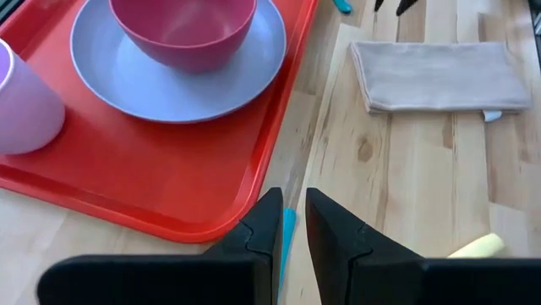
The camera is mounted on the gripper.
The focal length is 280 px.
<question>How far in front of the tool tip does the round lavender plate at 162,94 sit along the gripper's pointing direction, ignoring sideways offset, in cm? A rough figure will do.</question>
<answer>23 centimetres</answer>
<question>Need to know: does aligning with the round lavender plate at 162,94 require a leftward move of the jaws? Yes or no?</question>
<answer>yes</answer>
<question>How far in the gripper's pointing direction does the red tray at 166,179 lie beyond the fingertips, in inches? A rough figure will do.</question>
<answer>7 inches</answer>
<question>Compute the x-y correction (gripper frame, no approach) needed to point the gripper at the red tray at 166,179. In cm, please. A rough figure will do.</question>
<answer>left by 12 centimetres; down by 7 centimetres</answer>
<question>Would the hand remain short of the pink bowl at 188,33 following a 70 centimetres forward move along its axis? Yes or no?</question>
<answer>no</answer>
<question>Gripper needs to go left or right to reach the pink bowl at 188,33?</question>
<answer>left</answer>
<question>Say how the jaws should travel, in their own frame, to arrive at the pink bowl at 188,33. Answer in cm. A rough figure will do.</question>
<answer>left by 12 centimetres; up by 8 centimetres; forward by 29 centimetres</answer>
